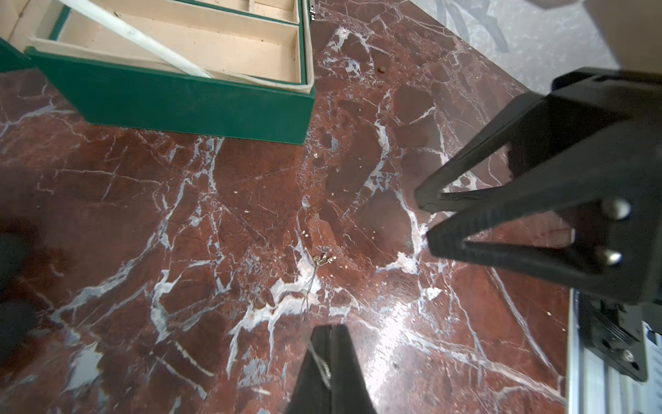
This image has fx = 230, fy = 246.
How far from the camera would you say the spot at (501, 28) is? [mm] Answer in JSON.
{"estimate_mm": 414}
Range to the spot at (344, 237)? [mm] Answer in JSON.
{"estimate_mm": 208}
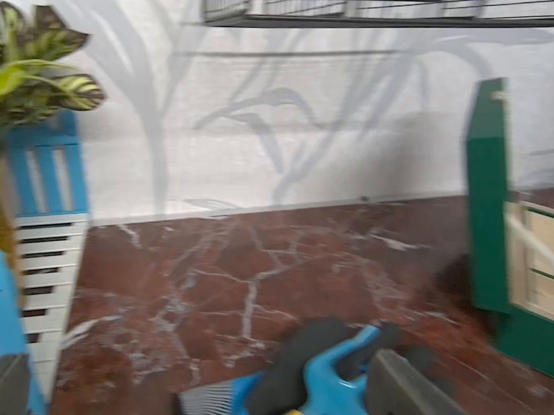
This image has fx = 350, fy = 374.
How far from the camera would you say the blue garden fork seen at (330, 381) is? [mm] Answer in JSON.
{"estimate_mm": 337}
Range to the spot at (228, 118)? [mm] Answer in JSON.
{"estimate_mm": 526}
